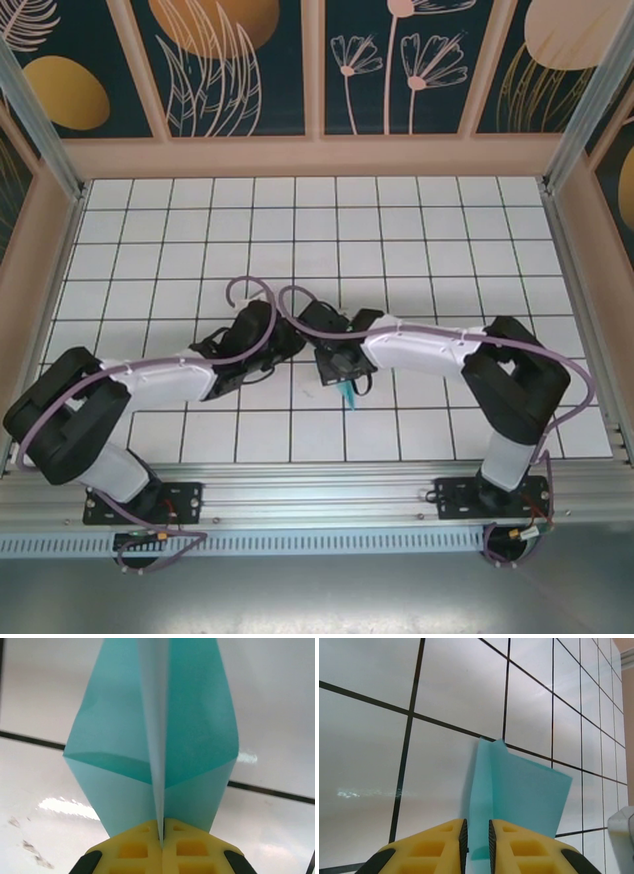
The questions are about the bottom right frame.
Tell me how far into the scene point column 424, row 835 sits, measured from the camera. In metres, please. 0.074 m
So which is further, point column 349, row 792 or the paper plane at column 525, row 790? the paper plane at column 525, row 790
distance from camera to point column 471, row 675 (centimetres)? 18.3 cm
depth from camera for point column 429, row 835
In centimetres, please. 7.4 cm
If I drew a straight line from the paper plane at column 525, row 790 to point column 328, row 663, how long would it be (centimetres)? 20.4 cm
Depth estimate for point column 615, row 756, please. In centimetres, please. 46.9 cm
